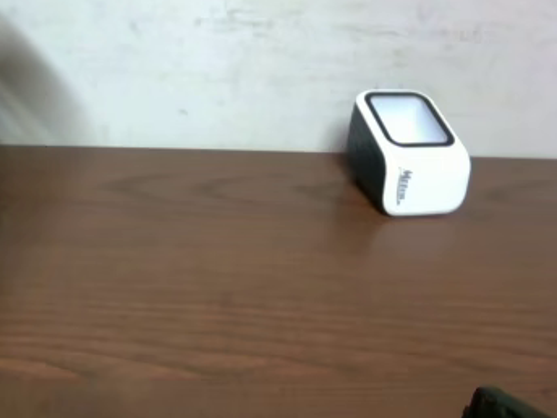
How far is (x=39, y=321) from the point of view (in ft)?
1.097

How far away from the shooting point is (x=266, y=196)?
528 mm

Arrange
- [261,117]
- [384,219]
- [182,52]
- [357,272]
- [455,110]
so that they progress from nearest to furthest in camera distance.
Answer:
[357,272] → [384,219] → [182,52] → [261,117] → [455,110]

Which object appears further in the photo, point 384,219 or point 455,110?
point 455,110

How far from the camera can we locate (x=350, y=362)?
13.57 inches

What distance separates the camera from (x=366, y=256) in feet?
1.493

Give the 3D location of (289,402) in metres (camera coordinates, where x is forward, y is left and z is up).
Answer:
(0.308, -0.006, -0.114)

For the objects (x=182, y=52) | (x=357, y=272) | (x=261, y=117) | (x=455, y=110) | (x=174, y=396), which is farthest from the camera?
(x=455, y=110)

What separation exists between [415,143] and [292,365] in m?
0.269

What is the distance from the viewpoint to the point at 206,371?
1.048ft

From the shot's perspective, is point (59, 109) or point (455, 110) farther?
point (455, 110)

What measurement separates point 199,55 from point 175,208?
181 millimetres

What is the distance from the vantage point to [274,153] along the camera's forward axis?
62.2 centimetres

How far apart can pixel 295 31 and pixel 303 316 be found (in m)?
0.331

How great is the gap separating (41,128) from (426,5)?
440 millimetres

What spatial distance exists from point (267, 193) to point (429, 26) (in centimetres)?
26.0

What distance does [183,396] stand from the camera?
300mm

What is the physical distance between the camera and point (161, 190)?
0.513 metres

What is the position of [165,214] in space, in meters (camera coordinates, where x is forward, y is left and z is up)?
(0.474, 0.104, -0.005)

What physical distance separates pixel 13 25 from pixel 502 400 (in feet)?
1.846

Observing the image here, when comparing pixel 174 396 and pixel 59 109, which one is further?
pixel 59 109

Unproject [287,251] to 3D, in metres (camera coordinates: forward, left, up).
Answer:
(0.448, -0.006, -0.036)

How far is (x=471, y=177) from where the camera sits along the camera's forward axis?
24.42 inches
